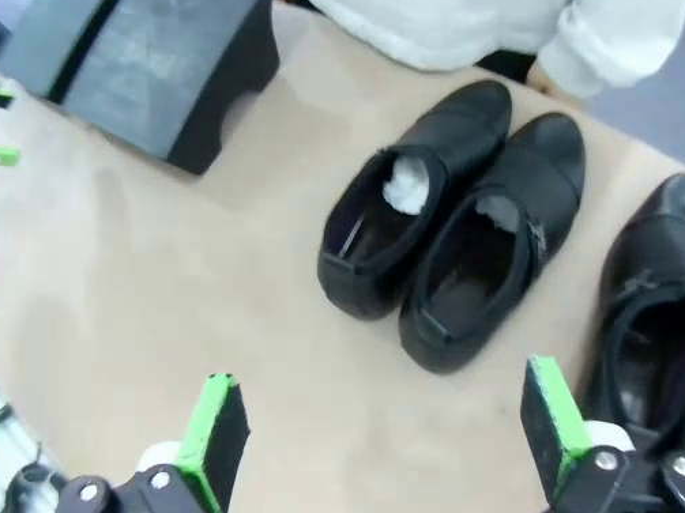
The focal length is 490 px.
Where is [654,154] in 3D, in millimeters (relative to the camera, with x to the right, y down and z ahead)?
(313, -106, 422)

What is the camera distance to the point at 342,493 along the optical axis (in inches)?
14.51

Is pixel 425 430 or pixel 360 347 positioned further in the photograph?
pixel 360 347

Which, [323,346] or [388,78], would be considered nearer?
[323,346]

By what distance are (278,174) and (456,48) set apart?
0.227 m

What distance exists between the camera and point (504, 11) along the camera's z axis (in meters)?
0.431

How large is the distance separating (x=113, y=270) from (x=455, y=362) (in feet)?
1.190

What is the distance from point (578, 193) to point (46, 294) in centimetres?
56.4

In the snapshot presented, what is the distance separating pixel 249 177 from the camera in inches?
19.51

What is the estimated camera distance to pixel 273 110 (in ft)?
1.715

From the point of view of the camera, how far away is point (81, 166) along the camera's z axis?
556 mm

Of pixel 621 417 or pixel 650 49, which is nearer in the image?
pixel 621 417

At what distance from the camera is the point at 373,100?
0.503 metres

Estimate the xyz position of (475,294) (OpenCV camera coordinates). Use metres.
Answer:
(0.108, 0.031, 0.389)

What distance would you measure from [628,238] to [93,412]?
0.526m

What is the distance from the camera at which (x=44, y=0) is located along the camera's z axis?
592 millimetres

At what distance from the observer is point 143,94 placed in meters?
0.479

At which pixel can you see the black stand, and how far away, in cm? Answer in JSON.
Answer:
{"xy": [185, 49], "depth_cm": 46.9}
